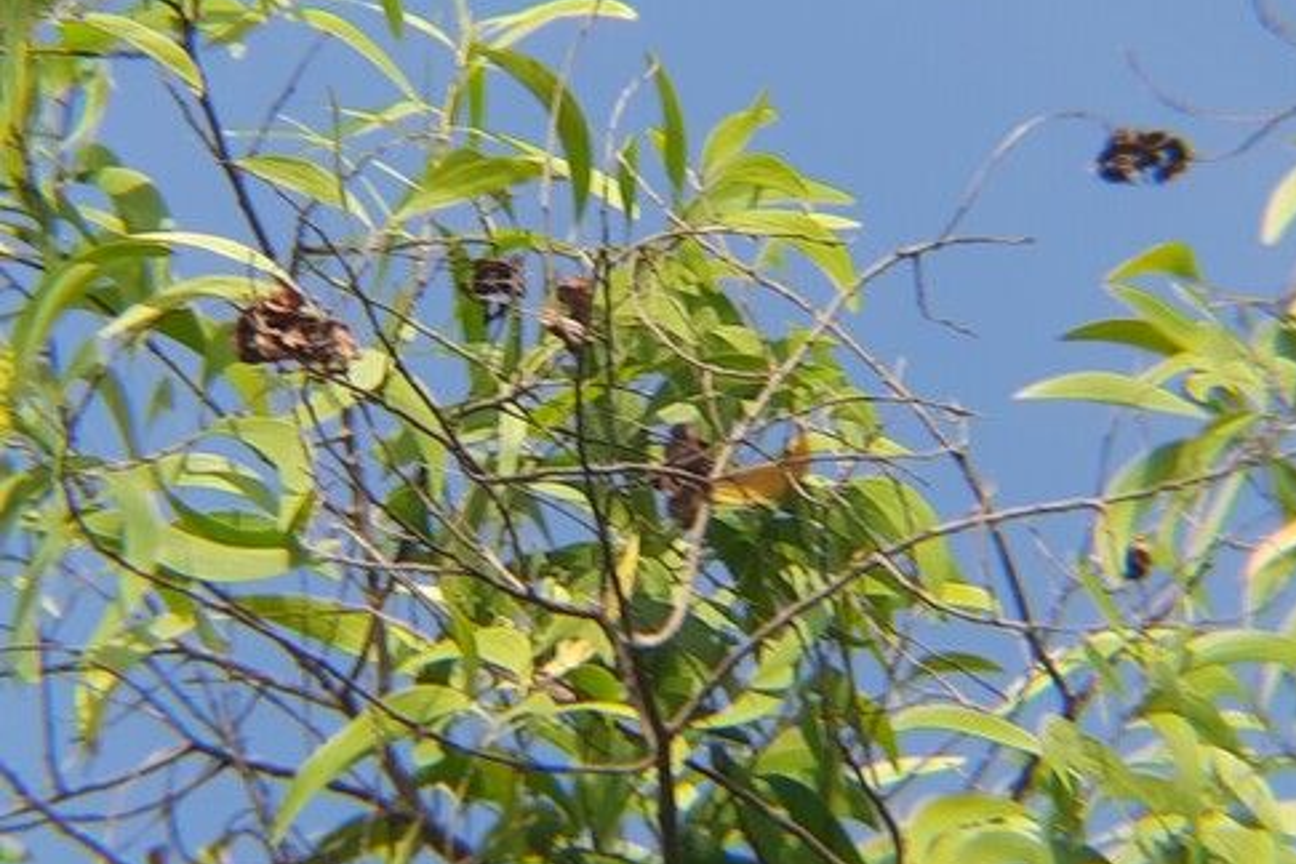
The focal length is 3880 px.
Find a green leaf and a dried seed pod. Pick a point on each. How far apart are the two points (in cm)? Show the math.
Green leaf: pixel (364, 742), depth ≈ 241.3 cm
Dried seed pod: pixel (292, 334), depth ≈ 239.5 cm
Difference in the image plane ≈ 25.7 cm
Depth difference = 241.3 − 239.5 = 1.8 cm
Total distance = √(difference in the image plane² + depth difference²) = √(25.7² + 1.8²) = 25.8 cm
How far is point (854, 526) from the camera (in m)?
2.623
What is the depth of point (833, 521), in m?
2.618
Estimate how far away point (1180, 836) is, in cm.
233.0
